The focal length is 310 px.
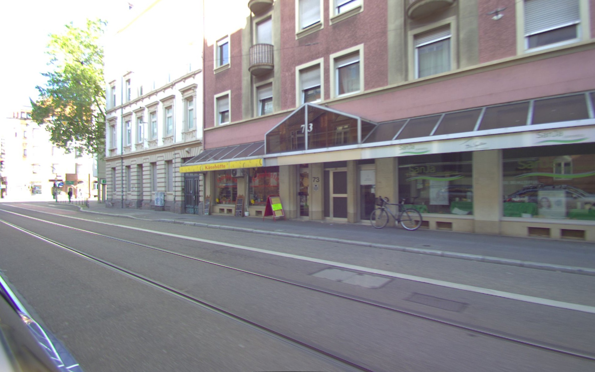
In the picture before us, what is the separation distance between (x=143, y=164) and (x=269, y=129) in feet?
50.2

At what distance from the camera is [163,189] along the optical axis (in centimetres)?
2171

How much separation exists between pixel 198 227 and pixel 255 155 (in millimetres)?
3849

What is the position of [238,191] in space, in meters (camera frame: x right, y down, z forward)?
(-2.90, 0.32, 16.38)

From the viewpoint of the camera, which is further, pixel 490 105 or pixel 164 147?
pixel 164 147

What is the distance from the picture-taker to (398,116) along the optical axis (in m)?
10.7

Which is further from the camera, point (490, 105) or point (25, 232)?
point (25, 232)

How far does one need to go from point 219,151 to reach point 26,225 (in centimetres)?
934

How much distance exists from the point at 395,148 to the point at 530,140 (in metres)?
3.22

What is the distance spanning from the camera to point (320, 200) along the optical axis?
1332 centimetres

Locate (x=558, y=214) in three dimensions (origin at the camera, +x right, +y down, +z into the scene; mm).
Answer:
(7350, 792, 8544)

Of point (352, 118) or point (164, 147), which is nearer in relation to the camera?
point (352, 118)

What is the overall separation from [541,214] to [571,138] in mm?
2735

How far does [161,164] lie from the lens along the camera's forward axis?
2192cm

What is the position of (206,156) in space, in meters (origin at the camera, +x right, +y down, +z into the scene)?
(-4.70, -1.50, 16.90)

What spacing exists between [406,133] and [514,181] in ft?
10.6

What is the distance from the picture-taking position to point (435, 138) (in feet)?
27.9

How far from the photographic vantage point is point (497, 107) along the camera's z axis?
8.69 meters

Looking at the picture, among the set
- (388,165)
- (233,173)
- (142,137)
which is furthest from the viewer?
(142,137)

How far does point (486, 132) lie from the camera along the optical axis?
25.3 feet

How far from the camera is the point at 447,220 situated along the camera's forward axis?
996 cm

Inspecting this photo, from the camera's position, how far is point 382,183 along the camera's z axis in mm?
11085

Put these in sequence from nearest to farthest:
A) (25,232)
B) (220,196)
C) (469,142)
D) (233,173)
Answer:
(469,142) → (25,232) → (233,173) → (220,196)
